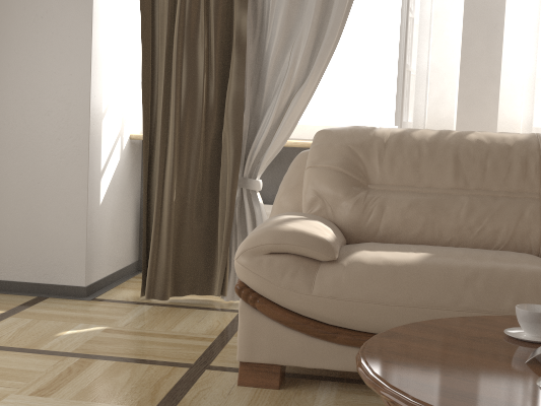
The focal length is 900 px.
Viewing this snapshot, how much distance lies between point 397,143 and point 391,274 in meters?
0.80

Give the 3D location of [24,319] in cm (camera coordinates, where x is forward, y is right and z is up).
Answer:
(387, -107, -51)

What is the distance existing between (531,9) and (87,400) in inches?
132

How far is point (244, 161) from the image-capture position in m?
4.41

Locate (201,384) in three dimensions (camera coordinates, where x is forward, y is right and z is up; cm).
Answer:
(306, -24, -62)

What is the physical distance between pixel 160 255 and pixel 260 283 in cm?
148

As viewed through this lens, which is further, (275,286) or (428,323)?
(275,286)

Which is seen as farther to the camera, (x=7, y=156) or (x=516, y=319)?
(x=7, y=156)

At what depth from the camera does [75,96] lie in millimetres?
4288

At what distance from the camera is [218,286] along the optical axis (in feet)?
14.3

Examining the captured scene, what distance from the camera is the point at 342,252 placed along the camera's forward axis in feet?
10.2

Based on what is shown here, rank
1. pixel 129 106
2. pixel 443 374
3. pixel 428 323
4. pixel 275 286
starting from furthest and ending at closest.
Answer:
pixel 129 106 > pixel 275 286 > pixel 428 323 > pixel 443 374

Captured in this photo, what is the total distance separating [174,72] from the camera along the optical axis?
4.29 metres

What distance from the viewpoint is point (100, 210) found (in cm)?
453

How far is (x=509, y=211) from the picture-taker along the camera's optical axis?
3390mm

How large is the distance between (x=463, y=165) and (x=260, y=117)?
1.23 meters

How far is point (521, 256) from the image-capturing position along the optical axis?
310 cm

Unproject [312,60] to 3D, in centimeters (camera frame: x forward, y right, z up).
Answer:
(435, 20, 69)

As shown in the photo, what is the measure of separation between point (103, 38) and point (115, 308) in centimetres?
133

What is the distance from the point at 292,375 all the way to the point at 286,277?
451 mm

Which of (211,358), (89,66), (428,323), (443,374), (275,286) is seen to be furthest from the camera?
(89,66)

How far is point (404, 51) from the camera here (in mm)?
4366

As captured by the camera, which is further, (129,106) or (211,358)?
(129,106)
